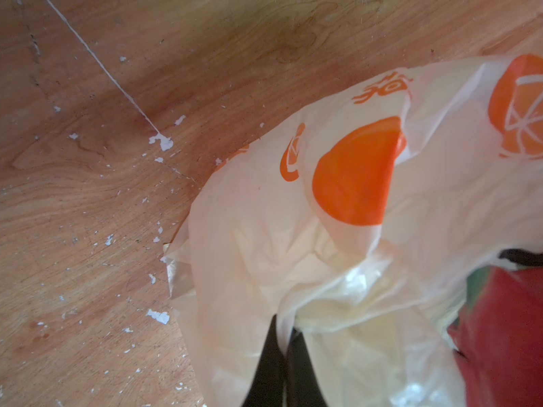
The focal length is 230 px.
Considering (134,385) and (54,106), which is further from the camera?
(134,385)

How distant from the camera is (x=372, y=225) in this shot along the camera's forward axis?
0.075 metres

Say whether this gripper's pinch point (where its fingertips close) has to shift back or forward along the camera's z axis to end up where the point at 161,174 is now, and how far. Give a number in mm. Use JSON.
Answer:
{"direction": "forward", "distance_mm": 95}

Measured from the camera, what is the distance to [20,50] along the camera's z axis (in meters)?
0.154

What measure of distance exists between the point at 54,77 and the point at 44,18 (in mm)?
34

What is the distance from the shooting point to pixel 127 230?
7.52 inches

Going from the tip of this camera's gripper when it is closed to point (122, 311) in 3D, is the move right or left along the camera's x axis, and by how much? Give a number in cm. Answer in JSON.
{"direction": "left", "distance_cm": 12.8}

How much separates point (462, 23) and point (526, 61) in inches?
10.63

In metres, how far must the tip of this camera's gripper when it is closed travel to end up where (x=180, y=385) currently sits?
0.195

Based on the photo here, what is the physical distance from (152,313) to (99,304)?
4.0 centimetres

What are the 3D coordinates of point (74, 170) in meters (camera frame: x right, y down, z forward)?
(-0.143, -0.023, 0.174)

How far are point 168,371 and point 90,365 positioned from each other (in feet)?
0.202

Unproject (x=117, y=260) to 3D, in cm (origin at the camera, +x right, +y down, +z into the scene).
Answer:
(-12.4, 4.3, 19.2)

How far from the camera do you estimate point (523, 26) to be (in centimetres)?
29.8

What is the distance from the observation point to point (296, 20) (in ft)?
0.666

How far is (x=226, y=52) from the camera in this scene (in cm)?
19.0

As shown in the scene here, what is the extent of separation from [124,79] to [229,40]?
0.285 ft

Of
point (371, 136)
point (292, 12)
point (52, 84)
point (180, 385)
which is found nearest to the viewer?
point (371, 136)

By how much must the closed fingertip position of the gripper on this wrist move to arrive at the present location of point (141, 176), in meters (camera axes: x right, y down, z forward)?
(-0.108, -0.069, 0.092)

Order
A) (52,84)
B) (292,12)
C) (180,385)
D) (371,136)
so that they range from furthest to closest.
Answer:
1. (180,385)
2. (292,12)
3. (52,84)
4. (371,136)

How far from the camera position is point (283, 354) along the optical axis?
2.86 inches

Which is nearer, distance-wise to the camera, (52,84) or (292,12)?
(52,84)

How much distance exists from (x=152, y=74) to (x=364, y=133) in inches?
6.79

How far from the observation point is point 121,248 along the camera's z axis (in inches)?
7.55

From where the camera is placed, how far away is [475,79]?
0.087m

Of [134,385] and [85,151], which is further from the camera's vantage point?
[134,385]

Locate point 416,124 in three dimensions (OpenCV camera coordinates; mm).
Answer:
(54, -28, 81)
